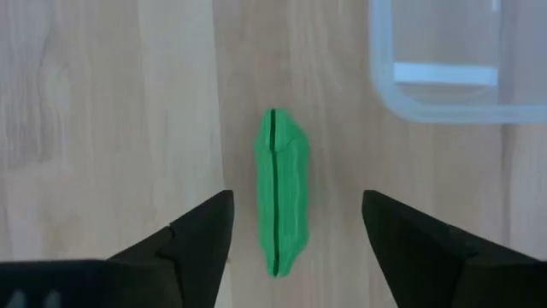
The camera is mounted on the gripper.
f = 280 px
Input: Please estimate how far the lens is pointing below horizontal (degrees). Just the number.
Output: 88
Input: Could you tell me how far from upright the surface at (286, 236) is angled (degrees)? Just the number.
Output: 85
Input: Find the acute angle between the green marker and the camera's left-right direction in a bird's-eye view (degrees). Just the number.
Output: 90
